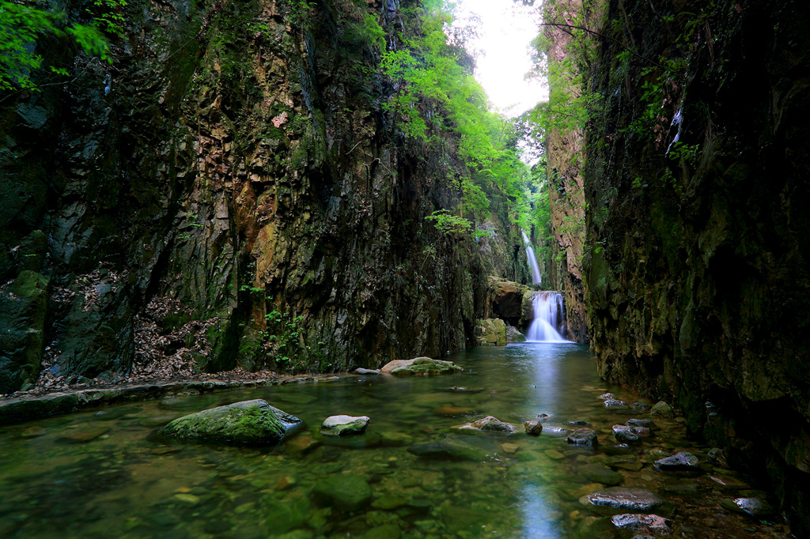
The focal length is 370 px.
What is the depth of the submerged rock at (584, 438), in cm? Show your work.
Edges: (566, 438), (597, 438)
Physical span ≈ 33.2 cm
Span in the image = 597 − 566 = 31 px
Distance from the camera = focal length × physical span ÷ span in the image = 370 × 33.2 ÷ 31 = 396.3 cm
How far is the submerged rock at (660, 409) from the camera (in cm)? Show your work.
Edges: (650, 411), (673, 411)
Physical span ≈ 30.8 cm
Span in the image = 673 − 650 = 23 px
Distance from the camera = focal length × physical span ÷ span in the image = 370 × 30.8 ÷ 23 = 495.5 cm
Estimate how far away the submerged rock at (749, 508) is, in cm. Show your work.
Edges: (721, 504), (771, 507)
Physical span ≈ 33.7 cm
Span in the image = √((771 − 721)² + (507 − 504)²) = 50 px
Distance from the camera = focal length × physical span ÷ span in the image = 370 × 33.7 ÷ 50 = 249.4 cm
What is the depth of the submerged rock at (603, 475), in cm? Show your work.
Edges: (579, 468), (622, 479)
Physical span ≈ 38.4 cm
Span in the image = √((622 − 579)² + (479 − 468)²) = 44 px
Distance from the camera = focal length × physical span ÷ span in the image = 370 × 38.4 ÷ 44 = 322.9 cm
